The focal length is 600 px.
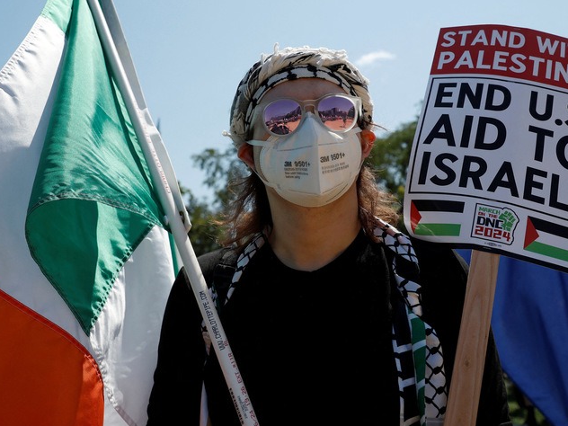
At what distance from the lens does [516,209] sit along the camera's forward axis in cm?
213

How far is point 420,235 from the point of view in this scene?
2171mm

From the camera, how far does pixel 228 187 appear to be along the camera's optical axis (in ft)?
8.65

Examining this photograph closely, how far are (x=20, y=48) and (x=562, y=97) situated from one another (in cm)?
216

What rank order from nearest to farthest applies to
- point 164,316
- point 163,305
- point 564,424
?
point 164,316
point 163,305
point 564,424

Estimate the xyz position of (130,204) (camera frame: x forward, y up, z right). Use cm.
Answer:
(231, 3, -60)

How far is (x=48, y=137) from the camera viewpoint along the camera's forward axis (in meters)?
2.22

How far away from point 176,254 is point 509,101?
62.5 inches

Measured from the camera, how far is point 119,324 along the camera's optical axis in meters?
2.45

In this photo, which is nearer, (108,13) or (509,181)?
(509,181)

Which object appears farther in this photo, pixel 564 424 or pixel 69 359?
pixel 564 424

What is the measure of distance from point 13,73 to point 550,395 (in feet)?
11.4

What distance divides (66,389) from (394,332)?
125 cm

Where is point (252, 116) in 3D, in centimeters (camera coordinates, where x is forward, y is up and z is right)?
(221, 36, -12)

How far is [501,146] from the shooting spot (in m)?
2.19

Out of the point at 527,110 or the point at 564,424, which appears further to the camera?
the point at 564,424

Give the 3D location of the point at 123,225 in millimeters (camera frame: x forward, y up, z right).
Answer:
(2493, -51, -679)

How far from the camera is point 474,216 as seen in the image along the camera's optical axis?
2.12 metres

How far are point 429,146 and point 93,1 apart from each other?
5.04 feet

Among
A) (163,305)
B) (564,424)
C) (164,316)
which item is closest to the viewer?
(164,316)

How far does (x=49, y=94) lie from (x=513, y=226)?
1905mm

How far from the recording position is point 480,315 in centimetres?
183

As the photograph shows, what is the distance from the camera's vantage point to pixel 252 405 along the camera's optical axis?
191cm
